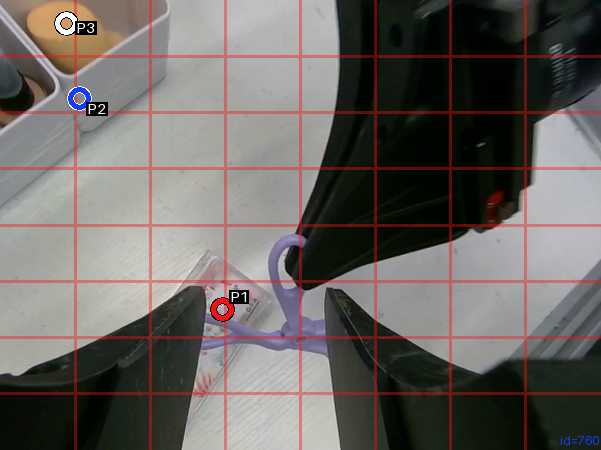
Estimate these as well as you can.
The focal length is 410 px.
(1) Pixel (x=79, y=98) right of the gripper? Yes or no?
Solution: no
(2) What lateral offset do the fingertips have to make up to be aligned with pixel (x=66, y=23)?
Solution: Estimate: 12.5 centimetres to the left.
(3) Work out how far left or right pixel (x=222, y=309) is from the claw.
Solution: Roughly 3.5 centimetres to the left.
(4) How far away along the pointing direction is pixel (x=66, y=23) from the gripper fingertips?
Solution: 18.1 centimetres forward.
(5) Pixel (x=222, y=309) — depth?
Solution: Around 29.8 centimetres.
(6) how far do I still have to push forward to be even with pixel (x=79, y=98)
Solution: 16.5 centimetres.
